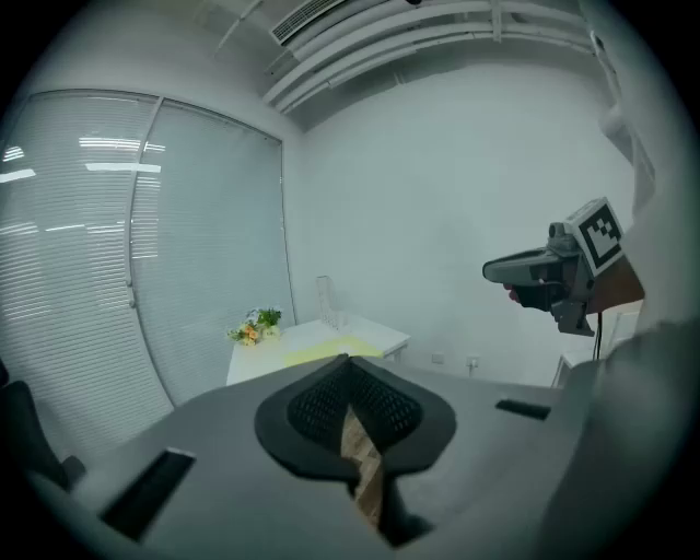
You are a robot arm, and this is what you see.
Of pixel <201, 266> and the folder located at <318, 351>, the more remote from the camera is pixel <201, 266>.
From the folder located at <318, 351> to pixel <493, 198> it is 135.7 cm.
In this image, the depth of pixel <473, 252> is roughly 92.0 cm.
Pixel <418, 210> sits 107.4 cm from the camera.
The vector from pixel <201, 266> to pixel <473, 252> has a length of 171.7 cm.
